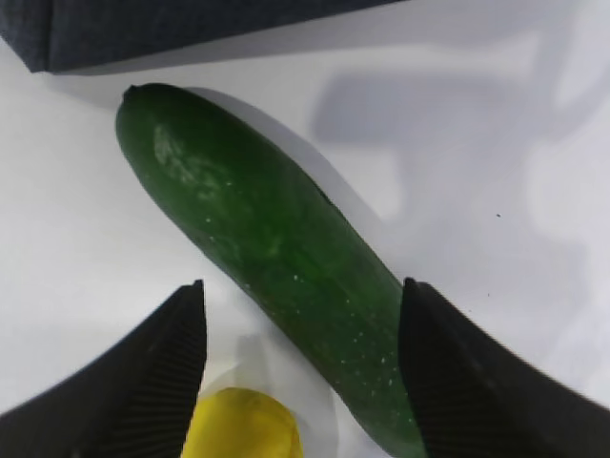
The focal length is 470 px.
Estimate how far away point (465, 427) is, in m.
0.079
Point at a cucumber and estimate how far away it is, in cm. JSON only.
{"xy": [235, 195], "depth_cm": 12.5}
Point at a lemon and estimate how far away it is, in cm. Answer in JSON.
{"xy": [235, 424], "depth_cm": 14.1}
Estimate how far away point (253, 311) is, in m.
0.170
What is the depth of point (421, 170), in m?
0.196
